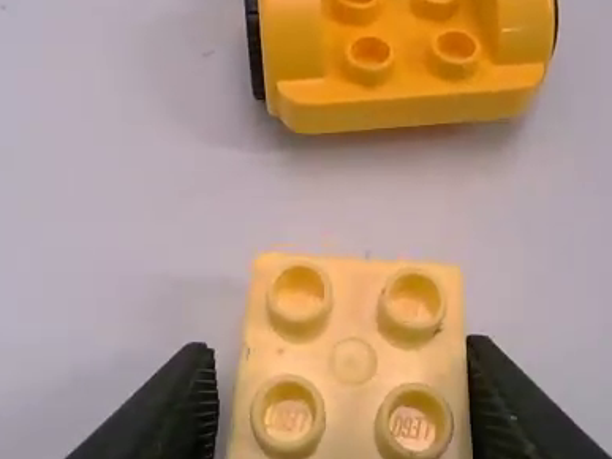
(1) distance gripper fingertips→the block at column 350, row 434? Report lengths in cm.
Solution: about 1.6 cm
